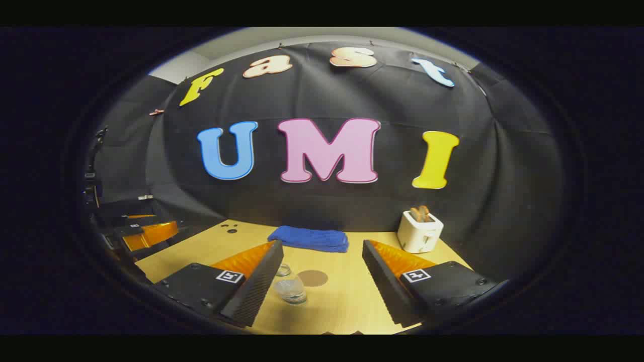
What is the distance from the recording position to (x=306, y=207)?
0.721m

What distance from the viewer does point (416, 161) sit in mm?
601

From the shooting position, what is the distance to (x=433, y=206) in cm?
66.6

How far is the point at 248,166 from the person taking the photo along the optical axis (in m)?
0.655

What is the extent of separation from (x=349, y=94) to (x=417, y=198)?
587mm

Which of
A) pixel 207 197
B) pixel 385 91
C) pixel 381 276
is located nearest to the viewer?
pixel 381 276

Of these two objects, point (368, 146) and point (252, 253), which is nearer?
point (252, 253)

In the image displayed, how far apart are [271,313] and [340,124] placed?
2.472ft

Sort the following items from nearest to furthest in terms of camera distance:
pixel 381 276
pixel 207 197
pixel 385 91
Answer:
pixel 381 276 < pixel 385 91 < pixel 207 197

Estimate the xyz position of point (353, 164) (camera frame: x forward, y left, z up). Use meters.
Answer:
(0.630, -0.138, 0.144)

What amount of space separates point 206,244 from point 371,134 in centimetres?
92.3

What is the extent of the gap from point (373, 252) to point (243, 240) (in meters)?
0.738

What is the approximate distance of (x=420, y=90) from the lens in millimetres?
470

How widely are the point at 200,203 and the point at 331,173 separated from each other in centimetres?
72.8

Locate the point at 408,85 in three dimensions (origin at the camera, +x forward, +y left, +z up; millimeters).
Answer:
(471, -385, 536)

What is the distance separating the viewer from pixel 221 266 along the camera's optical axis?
0.091 metres

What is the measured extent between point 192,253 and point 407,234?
952 millimetres

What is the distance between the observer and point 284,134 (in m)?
0.615

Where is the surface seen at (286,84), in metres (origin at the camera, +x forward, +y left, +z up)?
(0.536, 0.133, 0.537)

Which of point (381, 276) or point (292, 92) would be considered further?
point (292, 92)

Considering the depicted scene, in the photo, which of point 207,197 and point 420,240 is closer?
point 420,240

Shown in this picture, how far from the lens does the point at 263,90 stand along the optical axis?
0.550 m

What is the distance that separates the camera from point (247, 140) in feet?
2.034
